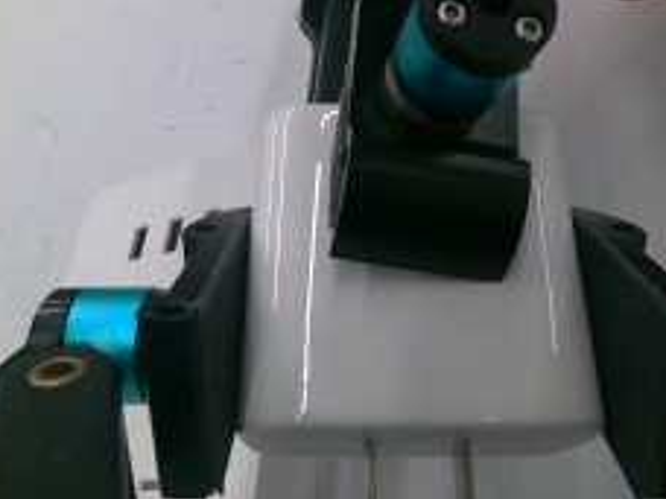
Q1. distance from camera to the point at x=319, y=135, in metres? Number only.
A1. 0.091

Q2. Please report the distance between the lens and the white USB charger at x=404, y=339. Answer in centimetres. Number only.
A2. 7.5

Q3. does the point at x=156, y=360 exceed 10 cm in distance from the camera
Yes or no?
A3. No

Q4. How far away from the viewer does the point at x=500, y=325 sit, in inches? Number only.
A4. 3.0

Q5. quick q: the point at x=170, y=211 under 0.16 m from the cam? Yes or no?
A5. No

